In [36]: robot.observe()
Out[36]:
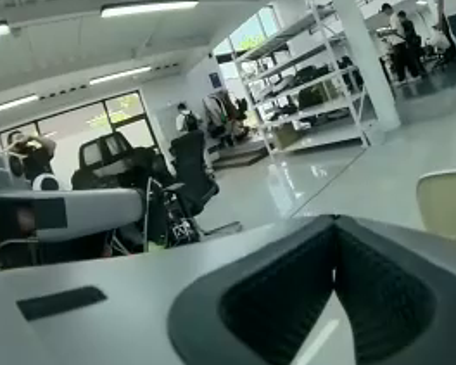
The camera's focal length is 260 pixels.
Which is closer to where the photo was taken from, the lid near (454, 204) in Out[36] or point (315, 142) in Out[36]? lid near (454, 204) in Out[36]
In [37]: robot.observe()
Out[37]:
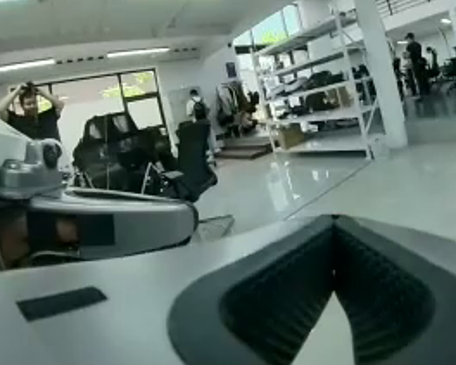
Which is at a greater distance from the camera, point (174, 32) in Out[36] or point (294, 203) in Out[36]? point (174, 32) in Out[36]
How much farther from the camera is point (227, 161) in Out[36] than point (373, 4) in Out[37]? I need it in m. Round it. 3.5
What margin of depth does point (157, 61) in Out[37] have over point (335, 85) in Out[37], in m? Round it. 2.8
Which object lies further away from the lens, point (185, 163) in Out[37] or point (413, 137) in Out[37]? point (413, 137) in Out[37]
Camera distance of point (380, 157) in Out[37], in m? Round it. 2.7
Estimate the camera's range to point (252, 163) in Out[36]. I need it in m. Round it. 5.1
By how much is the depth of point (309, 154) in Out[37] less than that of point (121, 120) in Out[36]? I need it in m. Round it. 1.7
